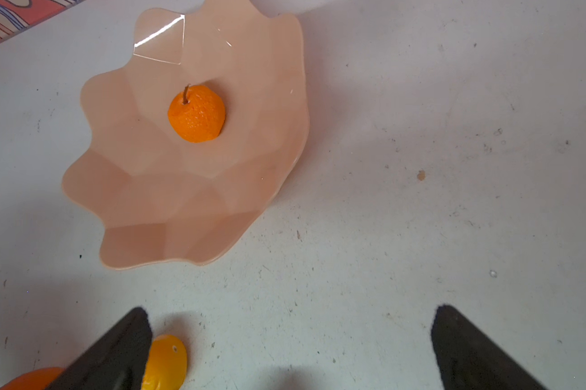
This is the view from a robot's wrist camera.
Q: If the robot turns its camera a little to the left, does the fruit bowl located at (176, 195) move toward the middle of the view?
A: Yes
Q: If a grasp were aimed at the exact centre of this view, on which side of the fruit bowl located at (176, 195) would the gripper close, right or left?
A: Right
